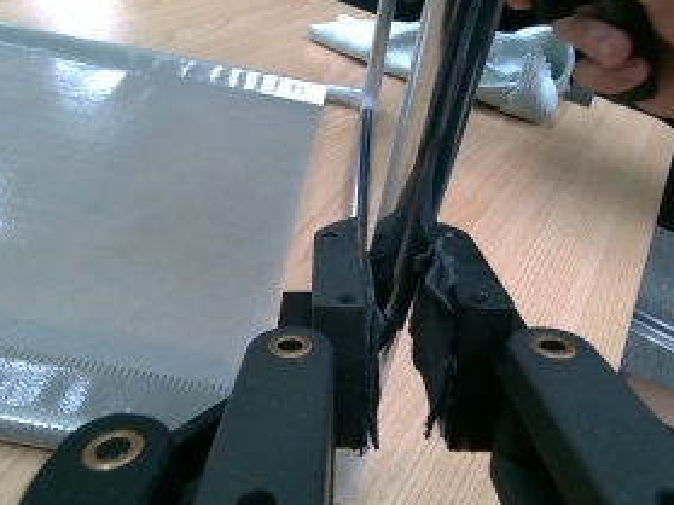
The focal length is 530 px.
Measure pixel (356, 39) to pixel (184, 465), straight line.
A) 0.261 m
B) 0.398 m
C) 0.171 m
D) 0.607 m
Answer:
B) 0.398 m
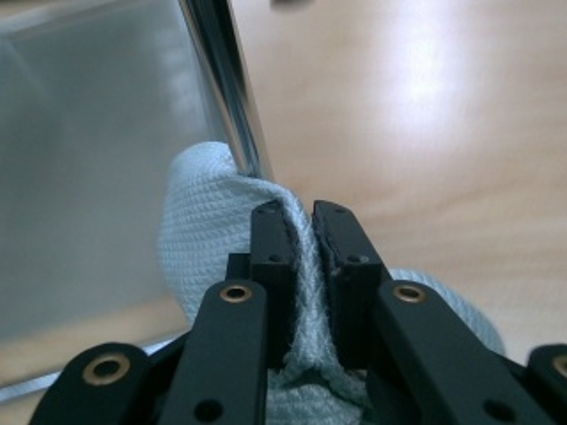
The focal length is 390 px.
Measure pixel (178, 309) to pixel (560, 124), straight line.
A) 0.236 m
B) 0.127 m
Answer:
A) 0.236 m
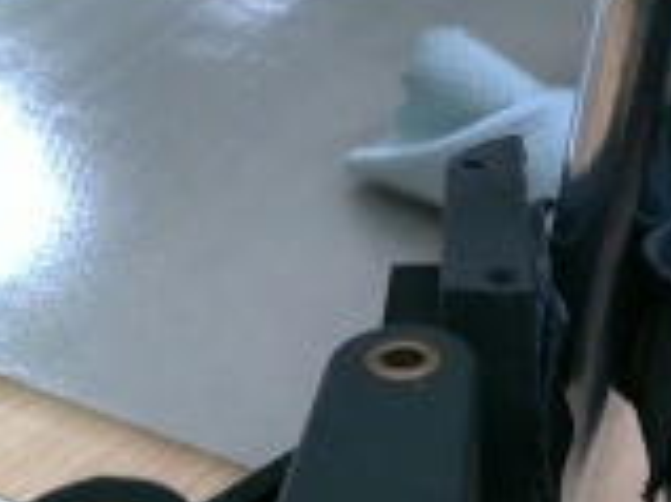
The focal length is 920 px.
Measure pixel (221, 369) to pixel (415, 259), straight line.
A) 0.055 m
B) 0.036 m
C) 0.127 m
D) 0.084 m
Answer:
A) 0.055 m
